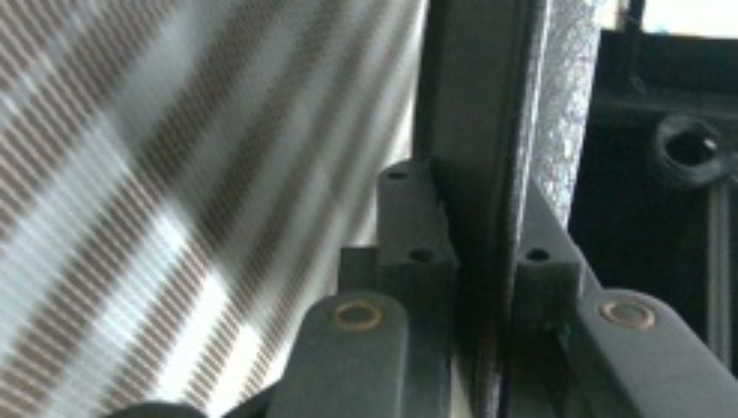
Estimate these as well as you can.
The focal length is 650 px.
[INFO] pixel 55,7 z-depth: 8.7cm
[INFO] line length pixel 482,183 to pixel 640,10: 145.9cm
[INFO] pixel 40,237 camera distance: 9.2cm
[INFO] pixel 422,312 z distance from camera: 8.4cm
